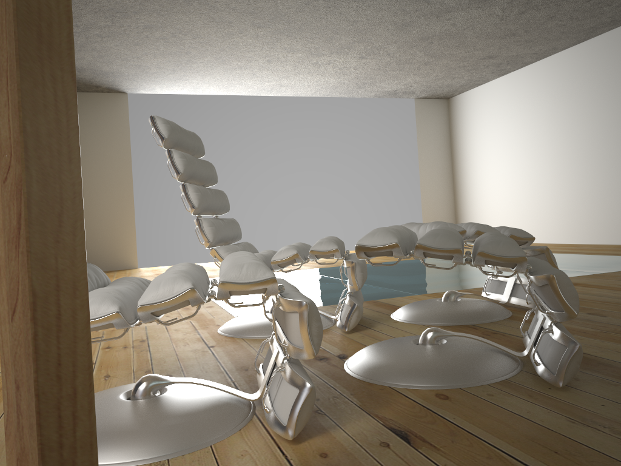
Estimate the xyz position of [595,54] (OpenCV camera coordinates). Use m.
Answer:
(3.36, -1.91, 6.35)

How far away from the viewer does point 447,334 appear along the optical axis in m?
1.67

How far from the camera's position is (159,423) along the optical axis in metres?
1.18

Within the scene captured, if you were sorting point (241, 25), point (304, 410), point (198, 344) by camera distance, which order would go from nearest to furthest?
point (304, 410)
point (198, 344)
point (241, 25)

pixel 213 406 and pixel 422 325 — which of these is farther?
pixel 422 325

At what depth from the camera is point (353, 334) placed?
2.20 m

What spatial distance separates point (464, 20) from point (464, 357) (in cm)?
478

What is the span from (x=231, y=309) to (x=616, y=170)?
202 inches

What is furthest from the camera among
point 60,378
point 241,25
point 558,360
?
point 241,25

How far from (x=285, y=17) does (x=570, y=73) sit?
382 centimetres

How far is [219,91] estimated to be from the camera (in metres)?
7.76

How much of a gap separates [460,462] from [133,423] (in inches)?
27.2

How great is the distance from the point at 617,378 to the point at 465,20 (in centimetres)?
483

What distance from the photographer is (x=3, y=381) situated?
578 mm

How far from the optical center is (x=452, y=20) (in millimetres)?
5514

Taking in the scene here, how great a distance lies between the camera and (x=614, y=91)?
6137 millimetres

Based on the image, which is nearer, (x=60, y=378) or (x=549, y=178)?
(x=60, y=378)

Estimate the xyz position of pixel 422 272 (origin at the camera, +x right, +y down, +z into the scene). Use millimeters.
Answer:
(934, 464, 4462)

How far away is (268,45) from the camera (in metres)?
5.91

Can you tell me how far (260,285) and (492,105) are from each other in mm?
7787

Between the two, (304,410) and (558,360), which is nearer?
(304,410)

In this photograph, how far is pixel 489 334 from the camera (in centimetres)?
204

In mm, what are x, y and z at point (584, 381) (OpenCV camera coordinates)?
(723, 436, 1420)
